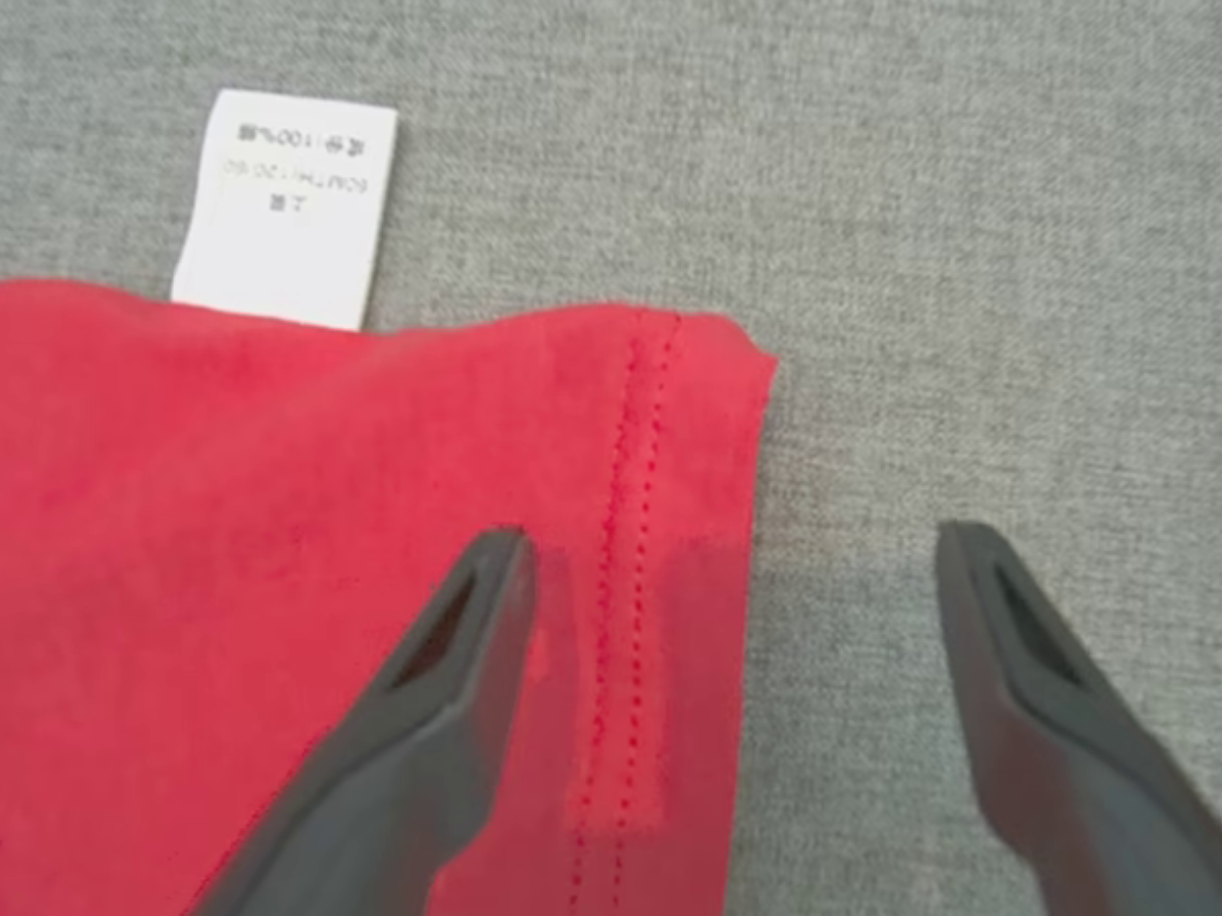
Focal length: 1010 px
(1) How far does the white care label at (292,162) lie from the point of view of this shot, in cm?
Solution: Depth: 13.7 cm.
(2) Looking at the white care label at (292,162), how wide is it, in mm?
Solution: 26 mm or so.
